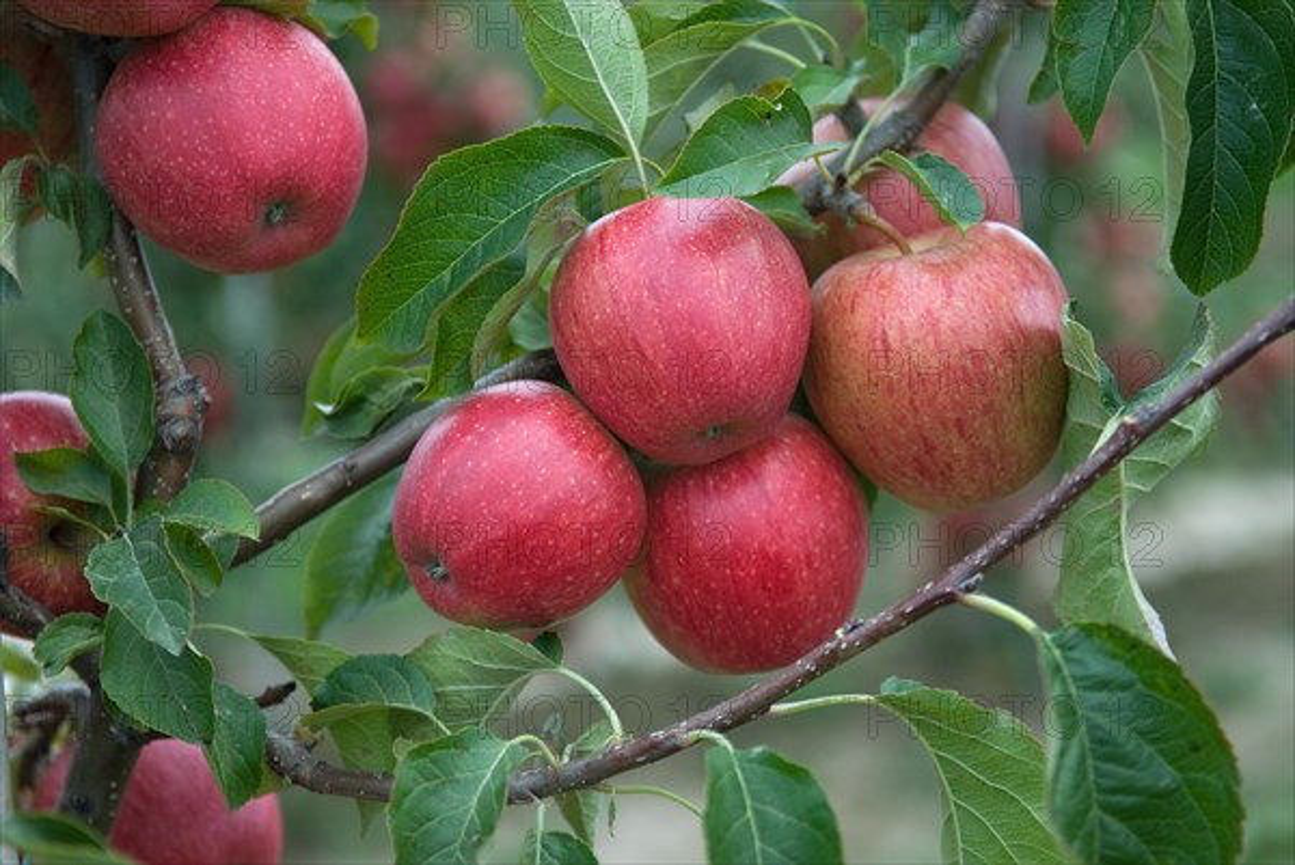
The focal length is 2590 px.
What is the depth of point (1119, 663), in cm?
59.7
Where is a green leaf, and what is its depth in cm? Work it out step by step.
Pixel: (1119, 492)
Edges: (1097, 618), (1201, 311)
Span in the image = sqrt((1201 - 1097)^2 + (618 - 311)^2) = 324 px
Real span ≈ 8.6 cm
Depth = focal length * real span / span in the image = 2590 * 8.6 / 324 = 68.7 cm
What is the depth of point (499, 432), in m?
0.707
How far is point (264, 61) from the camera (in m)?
0.726
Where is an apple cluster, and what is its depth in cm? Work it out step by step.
Pixel: (730, 428)
Edges: (406, 570), (1054, 272)
Span in the image = sqrt((1054 - 406)^2 + (570 - 272)^2) = 713 px
Real span ≈ 19.9 cm
Depth = focal length * real span / span in the image = 2590 * 19.9 / 713 = 72.3 cm
